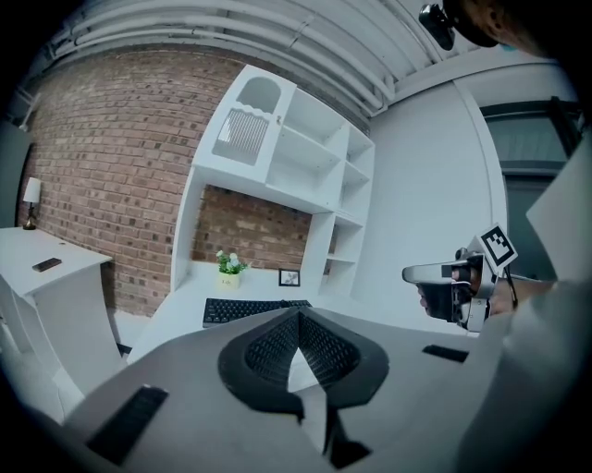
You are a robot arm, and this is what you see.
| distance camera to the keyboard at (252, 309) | 456 mm. |
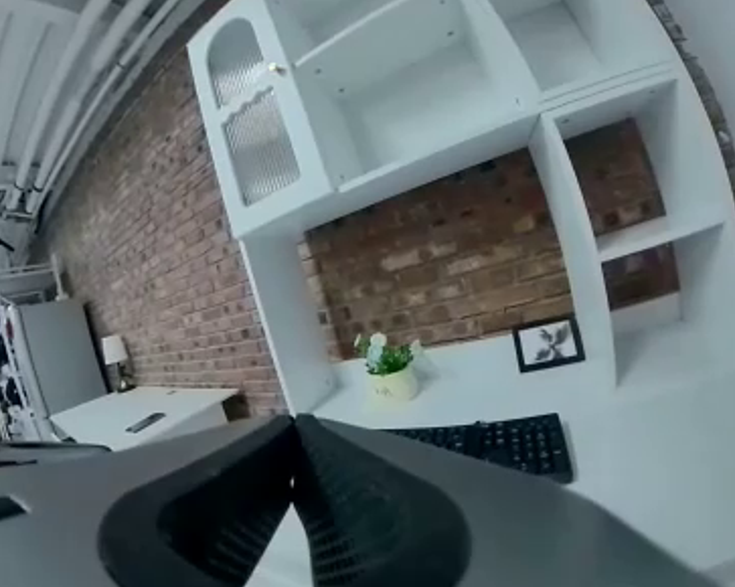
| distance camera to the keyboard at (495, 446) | 454 mm. |
